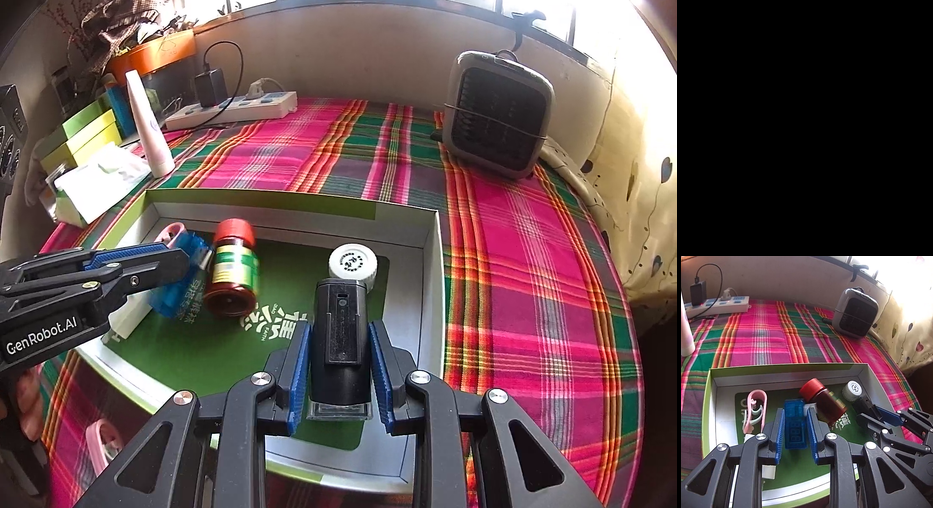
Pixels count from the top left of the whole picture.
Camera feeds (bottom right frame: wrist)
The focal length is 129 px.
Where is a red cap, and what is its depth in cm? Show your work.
Pixel: (812, 389)
Opposite edges: (802, 396), (820, 382)
Size in the image = sqrt((820 - 802)**2 + (396 - 382)**2) = 23 px
Real size ~ 2.7 cm
Distance from the camera = focal length * real size / size in the image = 129 * 2.7 / 23 = 15.1 cm
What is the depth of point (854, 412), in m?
0.174
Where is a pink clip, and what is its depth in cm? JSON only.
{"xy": [757, 410], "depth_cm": 13.4}
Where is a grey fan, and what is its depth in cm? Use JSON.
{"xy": [855, 313], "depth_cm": 27.8}
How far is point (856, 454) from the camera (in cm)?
6.1
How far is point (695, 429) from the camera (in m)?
0.107
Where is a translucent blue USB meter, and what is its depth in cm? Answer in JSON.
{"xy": [794, 424], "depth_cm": 12.2}
